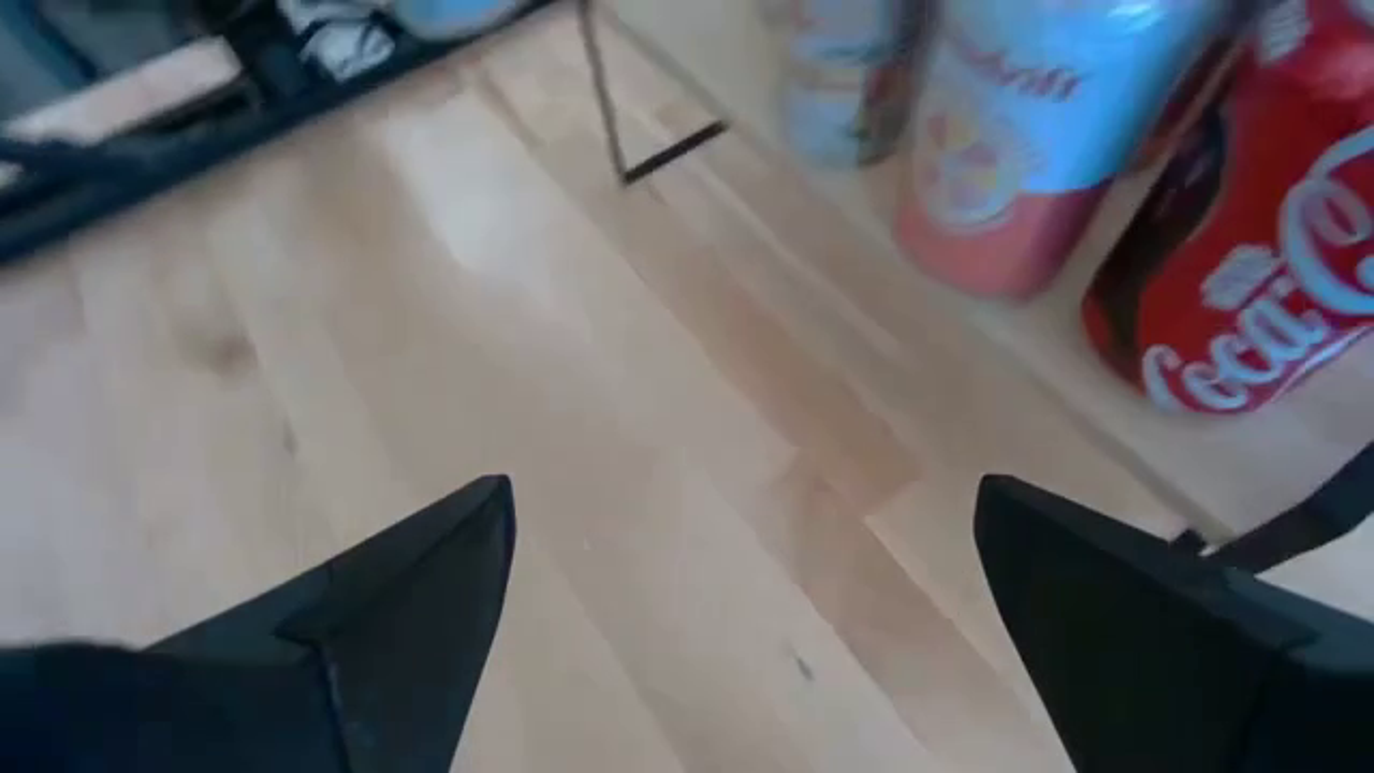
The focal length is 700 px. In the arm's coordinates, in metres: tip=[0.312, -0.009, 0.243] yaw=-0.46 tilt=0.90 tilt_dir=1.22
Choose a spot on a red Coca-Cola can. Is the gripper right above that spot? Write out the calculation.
Red Coca-Cola can: at (1229, 303)
Spot straight below the gripper: (785, 696)
Offset right in the picture ≈ 0.122 m
Offset up in the picture ≈ 0.068 m
Picture right, in the arm's axes = (cos(yaw), sin(yaw)) = (cos(-0.46), sin(-0.46)) = (0.896, -0.444)
Picture up, in the arm's axes = (-sin(yaw), cos(yaw)) = (0.444, 0.896)
Move = offset right * picture right + offset up * picture up = 0.122 * (0.896, -0.444) + 0.068 * (0.444, 0.896) = (0.140, 0.007) m
New position = tip + move = (0.312, -0.009) + (0.140, 0.007) = (0.452, -0.002) m
Distance to move = sqrt(0.140^2 + 0.007^2) = 0.140 m
Lined up (within 0.02 m)? 0.140 >= 0.02, so no
